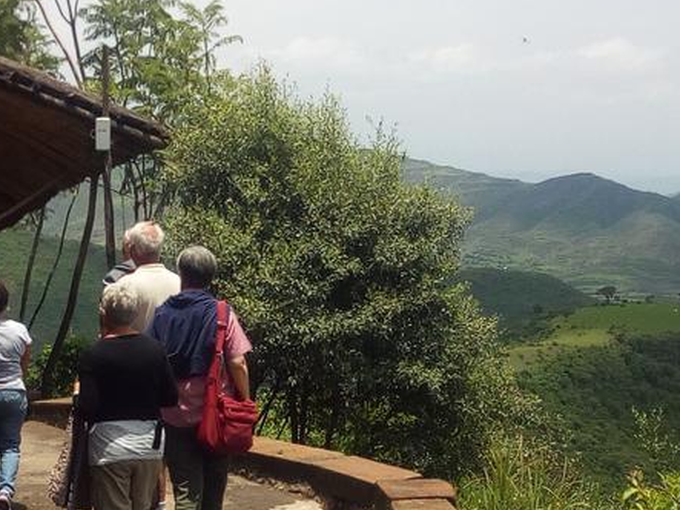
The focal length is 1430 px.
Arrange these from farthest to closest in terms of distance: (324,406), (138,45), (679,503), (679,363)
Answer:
1. (679,363)
2. (138,45)
3. (324,406)
4. (679,503)

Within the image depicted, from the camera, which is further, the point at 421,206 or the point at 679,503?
the point at 421,206

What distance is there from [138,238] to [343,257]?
884 centimetres

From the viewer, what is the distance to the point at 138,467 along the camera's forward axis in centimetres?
675

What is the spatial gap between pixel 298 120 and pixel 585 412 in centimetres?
2158

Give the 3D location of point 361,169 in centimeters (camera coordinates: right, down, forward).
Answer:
(25, -101, 1722)

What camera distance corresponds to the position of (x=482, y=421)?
1713cm

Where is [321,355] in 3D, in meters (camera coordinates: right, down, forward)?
(-0.21, 1.14, 16.14)

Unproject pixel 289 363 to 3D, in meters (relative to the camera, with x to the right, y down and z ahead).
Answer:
(-0.58, 1.23, 16.16)

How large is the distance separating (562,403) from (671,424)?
5.42m

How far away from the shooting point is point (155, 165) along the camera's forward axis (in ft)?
67.9

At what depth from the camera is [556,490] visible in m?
10.6

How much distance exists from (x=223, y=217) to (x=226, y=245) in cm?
72

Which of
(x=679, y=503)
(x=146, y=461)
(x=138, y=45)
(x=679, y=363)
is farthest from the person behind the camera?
(x=679, y=363)

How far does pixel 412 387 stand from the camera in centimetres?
1653

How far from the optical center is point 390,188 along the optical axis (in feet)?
56.0

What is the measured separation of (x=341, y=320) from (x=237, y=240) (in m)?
1.57

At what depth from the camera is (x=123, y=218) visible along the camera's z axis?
25.7m

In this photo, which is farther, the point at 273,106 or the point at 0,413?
the point at 273,106

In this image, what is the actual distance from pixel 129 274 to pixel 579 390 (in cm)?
3244

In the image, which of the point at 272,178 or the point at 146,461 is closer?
the point at 146,461

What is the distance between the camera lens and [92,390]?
262 inches

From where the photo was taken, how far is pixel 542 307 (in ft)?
222
